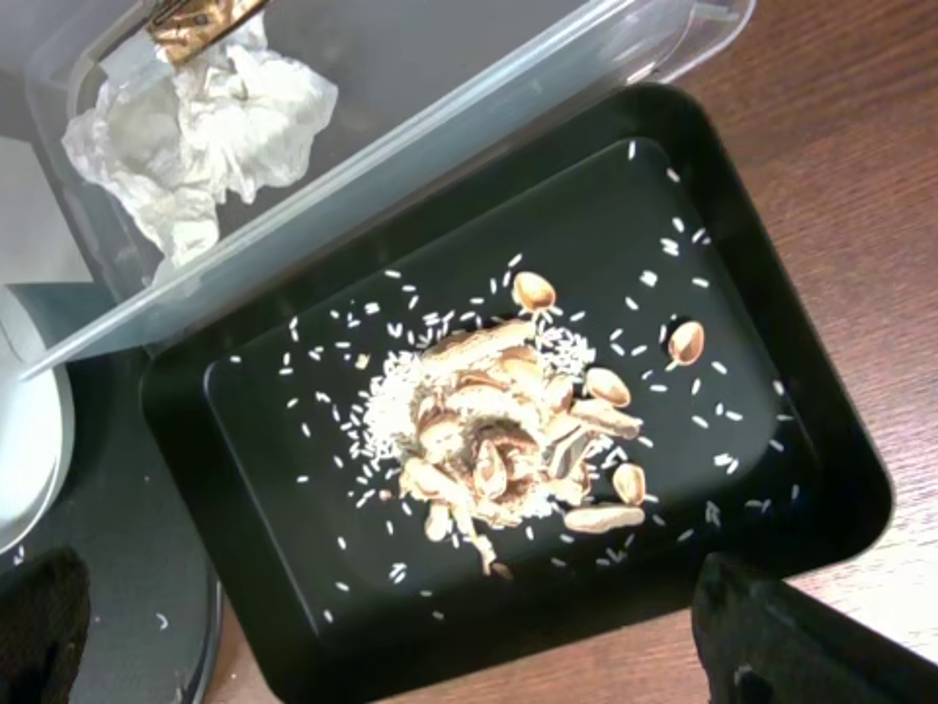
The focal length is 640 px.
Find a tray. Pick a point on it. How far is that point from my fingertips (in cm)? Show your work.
Where the fingertips would meet: at (385, 583), depth ≈ 9.5 cm
Tray: at (620, 184), depth ≈ 27.1 cm
Ahead = object depth - fingertip depth = 27.1 - 9.5 = 17.6 cm
Right of the fingertips ≈ 10.0 cm
Down from the fingertips ≈ -10.6 cm
Straight-line distance = √(ahead² + right² + down²) = √(17.6² + 10.0² + (-10.6)²) = 22.8 cm
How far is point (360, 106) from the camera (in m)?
0.300
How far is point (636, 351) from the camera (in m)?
0.274
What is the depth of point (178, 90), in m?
0.282
